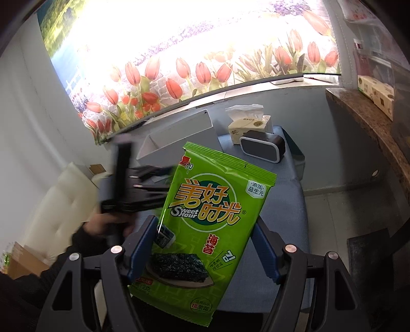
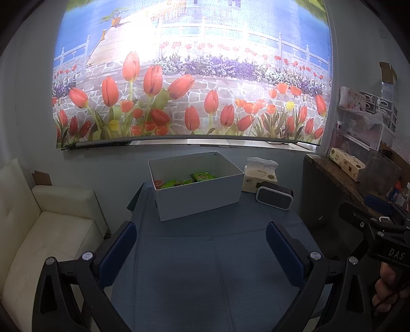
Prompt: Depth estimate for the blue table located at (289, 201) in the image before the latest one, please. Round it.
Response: 32 centimeters

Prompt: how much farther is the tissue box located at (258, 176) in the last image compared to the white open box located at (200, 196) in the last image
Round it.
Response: 10 centimeters

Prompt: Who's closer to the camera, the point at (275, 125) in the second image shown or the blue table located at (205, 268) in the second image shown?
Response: The blue table located at (205, 268) in the second image shown

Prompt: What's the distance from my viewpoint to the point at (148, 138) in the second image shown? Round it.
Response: 61 centimeters

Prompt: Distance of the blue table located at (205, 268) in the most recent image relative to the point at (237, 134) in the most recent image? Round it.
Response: 53 centimeters

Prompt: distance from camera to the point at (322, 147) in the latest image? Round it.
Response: 73 centimeters

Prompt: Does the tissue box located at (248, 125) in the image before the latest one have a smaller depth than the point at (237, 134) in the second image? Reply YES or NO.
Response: YES

